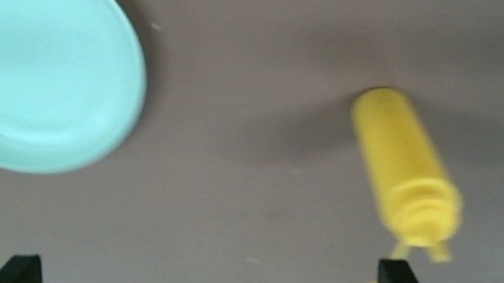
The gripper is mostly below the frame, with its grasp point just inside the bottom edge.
In image space from the wrist cam, does the gripper go up or down toward the plate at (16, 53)?
Up
How far is the plate beyond where the jaws currently end, along the gripper axis?
0.310 m
find the forward offset of the yellow squeeze bottle from the fingertips along the gripper's pointing direction
0.184 m
For the next grasp on the plate, shift left or shift right?
Left
Is the yellow squeeze bottle on the left or right of the gripper as seen in the photo?
Right
